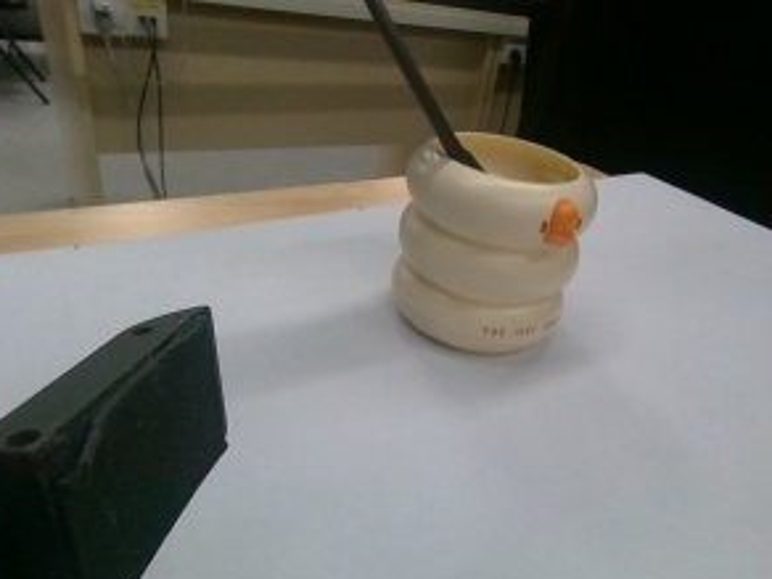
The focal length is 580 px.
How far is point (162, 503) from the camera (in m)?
0.075
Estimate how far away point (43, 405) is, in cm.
6.2
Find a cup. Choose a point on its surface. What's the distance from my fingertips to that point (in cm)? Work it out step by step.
Where the fingertips would meet: at (492, 355), depth: about 11.4 cm
Cup: at (495, 220), depth: about 27.4 cm
Ahead = object depth - fingertip depth = 27.4 - 11.4 = 16.0 cm
Right of the fingertips: about 1.5 cm
Down from the fingertips: about -5.4 cm
Total distance = sqrt(ahead^2 + right^2 + down^2) = sqrt(16.0^2 + 1.5^2 + (-5.4)^2) = 17.0 cm
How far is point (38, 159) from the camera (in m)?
2.135
